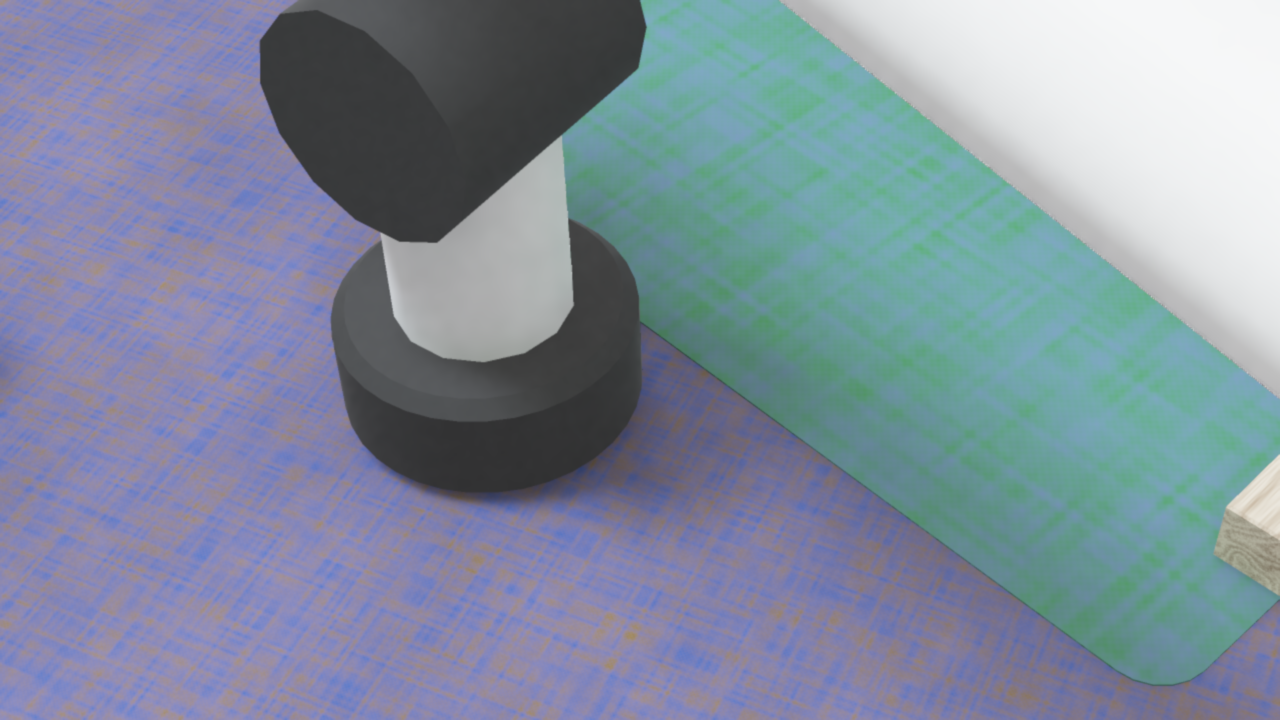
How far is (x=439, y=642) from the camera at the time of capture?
49.6 centimetres

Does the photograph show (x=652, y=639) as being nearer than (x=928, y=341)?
Yes

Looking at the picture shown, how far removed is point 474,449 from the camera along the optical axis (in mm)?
512

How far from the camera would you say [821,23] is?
0.295 meters

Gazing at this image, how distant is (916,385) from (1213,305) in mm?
288

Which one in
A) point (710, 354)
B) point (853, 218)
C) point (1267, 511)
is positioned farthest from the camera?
point (853, 218)

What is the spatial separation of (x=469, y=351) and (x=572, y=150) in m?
0.129

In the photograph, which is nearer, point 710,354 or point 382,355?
point 382,355

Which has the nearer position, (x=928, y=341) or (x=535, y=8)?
(x=535, y=8)

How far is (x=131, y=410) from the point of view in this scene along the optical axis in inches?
21.76

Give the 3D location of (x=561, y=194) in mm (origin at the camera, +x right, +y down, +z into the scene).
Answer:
(-19, -40, 496)

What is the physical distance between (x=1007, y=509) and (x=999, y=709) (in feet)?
0.199

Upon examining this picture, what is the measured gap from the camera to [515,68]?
44.6 centimetres

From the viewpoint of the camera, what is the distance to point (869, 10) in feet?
0.927

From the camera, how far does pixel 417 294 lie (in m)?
0.503

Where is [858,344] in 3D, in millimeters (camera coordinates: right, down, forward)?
(60, -4, 561)

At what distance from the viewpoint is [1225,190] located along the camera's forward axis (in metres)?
0.254

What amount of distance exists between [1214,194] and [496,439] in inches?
10.98

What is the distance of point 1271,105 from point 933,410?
0.965ft

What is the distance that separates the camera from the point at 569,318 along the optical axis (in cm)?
52.2

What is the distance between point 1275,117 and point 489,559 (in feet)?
0.974

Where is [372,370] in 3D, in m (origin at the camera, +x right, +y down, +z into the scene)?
(-0.067, 0.003, 0.512)

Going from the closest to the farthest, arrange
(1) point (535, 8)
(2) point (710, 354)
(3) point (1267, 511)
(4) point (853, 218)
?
1. (1) point (535, 8)
2. (3) point (1267, 511)
3. (2) point (710, 354)
4. (4) point (853, 218)
